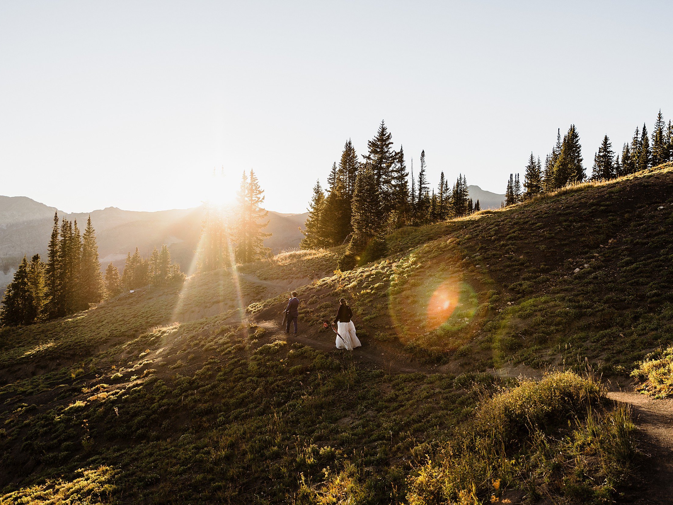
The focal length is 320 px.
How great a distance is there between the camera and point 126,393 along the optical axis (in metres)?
15.2

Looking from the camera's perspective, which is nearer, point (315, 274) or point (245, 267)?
point (315, 274)

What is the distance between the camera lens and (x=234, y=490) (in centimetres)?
790

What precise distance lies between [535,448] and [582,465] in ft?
3.58

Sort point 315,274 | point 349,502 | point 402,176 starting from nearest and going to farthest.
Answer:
point 349,502 < point 315,274 < point 402,176

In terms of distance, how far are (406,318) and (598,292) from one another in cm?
891

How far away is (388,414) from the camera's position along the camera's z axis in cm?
1016

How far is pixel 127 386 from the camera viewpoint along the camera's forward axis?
52.3 ft

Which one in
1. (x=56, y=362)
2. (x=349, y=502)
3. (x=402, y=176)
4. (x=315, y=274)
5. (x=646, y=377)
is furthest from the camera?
(x=402, y=176)

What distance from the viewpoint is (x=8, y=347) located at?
114 feet

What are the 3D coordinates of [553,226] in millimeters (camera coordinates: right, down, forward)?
(16018, -1960, 23716)

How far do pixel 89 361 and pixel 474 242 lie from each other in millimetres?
30779

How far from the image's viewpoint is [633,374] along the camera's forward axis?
28.0 feet

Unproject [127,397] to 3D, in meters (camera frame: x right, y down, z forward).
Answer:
(-9.84, 6.80, 14.67)

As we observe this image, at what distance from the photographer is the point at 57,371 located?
21.7m

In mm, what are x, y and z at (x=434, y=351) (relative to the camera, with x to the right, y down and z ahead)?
(4369, 4396, 14144)

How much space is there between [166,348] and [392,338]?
15.7 meters

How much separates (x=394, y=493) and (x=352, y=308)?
1421 cm

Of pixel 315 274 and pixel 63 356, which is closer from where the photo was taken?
pixel 63 356

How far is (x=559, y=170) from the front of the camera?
62897 millimetres

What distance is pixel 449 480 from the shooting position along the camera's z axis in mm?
5733

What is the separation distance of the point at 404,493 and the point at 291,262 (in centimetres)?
4075

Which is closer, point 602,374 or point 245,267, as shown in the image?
point 602,374
